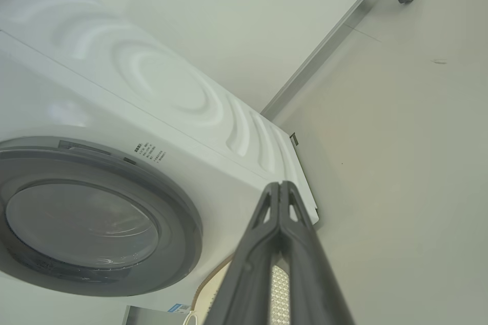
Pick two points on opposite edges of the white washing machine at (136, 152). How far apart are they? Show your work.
Real size ~ 74.6 cm
Edge pixels: (136, 27), (136, 305)
Size in the image = 305 - 27 = 278 px
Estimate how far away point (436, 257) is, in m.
0.43
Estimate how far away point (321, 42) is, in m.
1.02
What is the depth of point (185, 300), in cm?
74.9
